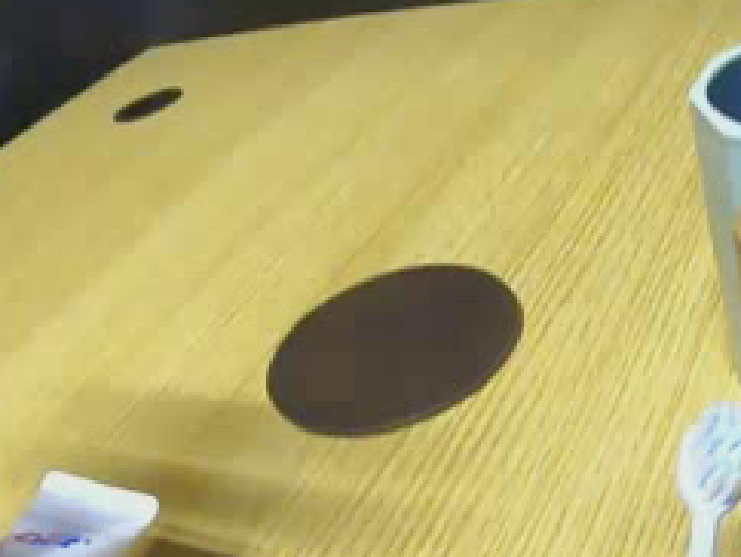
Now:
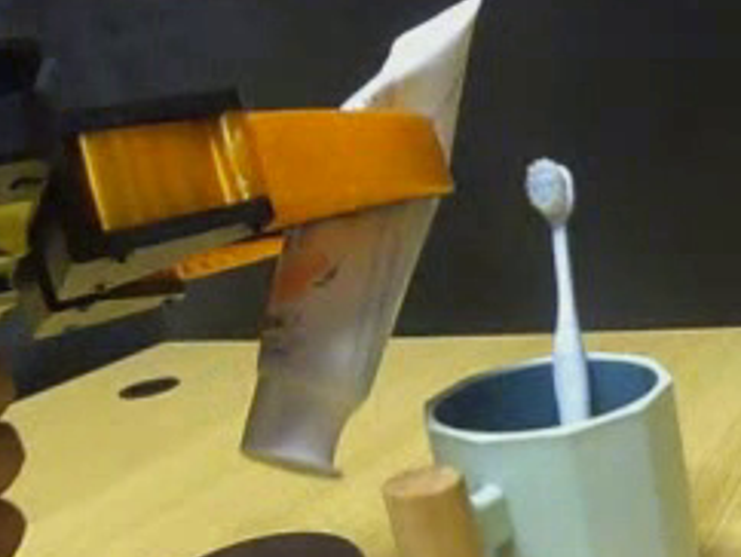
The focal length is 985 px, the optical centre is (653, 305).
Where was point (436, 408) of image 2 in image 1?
[720, 104]
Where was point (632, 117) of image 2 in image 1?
out of view
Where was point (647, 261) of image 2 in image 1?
out of view
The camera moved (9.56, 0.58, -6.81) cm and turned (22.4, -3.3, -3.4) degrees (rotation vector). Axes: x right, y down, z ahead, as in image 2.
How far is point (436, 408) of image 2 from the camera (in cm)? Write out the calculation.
Same point in image 1: (720, 104)
Lens distortion: too large to triangulate
Depth by eye ≈ 29.3 cm
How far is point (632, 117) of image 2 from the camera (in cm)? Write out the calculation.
Same point in image 1: out of view, so can't triangulate
Depth by eye ≈ 61.1 cm
